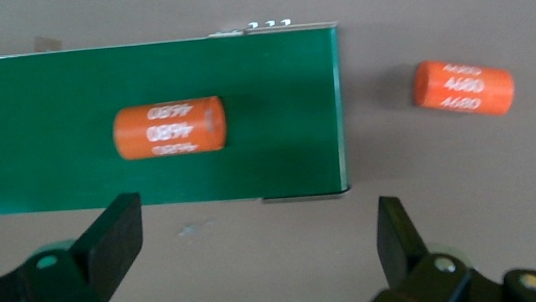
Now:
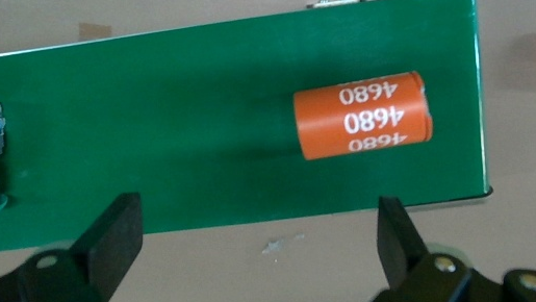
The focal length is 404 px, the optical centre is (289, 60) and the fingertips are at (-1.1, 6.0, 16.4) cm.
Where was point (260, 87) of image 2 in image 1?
[169, 97]
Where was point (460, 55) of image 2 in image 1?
[322, 81]
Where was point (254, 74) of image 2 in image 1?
[164, 86]
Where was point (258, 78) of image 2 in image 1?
[167, 90]
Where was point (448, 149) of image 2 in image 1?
[315, 153]
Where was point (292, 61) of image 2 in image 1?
[193, 78]
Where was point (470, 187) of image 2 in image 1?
[330, 185]
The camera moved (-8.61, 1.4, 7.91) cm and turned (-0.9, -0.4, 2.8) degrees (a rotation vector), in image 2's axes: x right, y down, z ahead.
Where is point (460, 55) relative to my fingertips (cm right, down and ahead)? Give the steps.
In image 1: (322, 81)
Lens distortion: small
With the camera's turn undone = (322, 81) rotated by (0.9, 0.4, -2.8) degrees = (326, 73)
Disparity in x = 326 - 460 = -134 px
Pixels from centre = 326 - 289 = 37 px
Depth = (focal length * move right - pixels from centre * move ahead) / disparity = (404 * (-8.61) - 37 * 7.91) / (-134) = (-3478.44 - 292.67) / (-134) = -3771.11 / (-134) = 28.1 cm
Right of the camera = (x - centre x) * depth / focal length = (460 - 289) * 28.1 / 404 = 11.9 cm
Down from the camera = (y - centre y) * depth / focal length = (55 - 60) * 28.1 / 404 = -0.3 cm
Offset = (right, down, depth) - fingertips = (11.9, -0.3, 28.1) - (-1.1, 6.0, 16.4) = (13.0, -6.3, 11.7) cm
Would the fingertips close on that exact spot? no
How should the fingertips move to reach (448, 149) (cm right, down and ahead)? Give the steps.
In image 1: (315, 153)
Lens distortion: small
With the camera's turn undone = (315, 153) rotated by (0.9, 0.4, -2.8) degrees = (322, 145)
Disparity in x = 322 - 448 = -126 px
Pixels from centre = 322 - 289 = 33 px
Depth = (focal length * move right - pixels from centre * move ahead) / disparity = (404 * (-8.61) - 33 * 7.91) / (-126) = (-3478.44 - 261.03) / (-126) = -3739.47 / (-126) = 29.7 cm
Right of the camera = (x - centre x) * depth / focal length = (448 - 289) * 29.7 / 404 = 11.7 cm
Down from the camera = (y - centre y) * depth / focal length = (149 - 60) * 29.7 / 404 = 6.5 cm
Offset = (right, down, depth) - fingertips = (11.7, 6.5, 29.7) - (-1.1, 6.0, 16.4) = (12.8, 0.5, 13.3) cm
Would the fingertips close on that exact spot? no
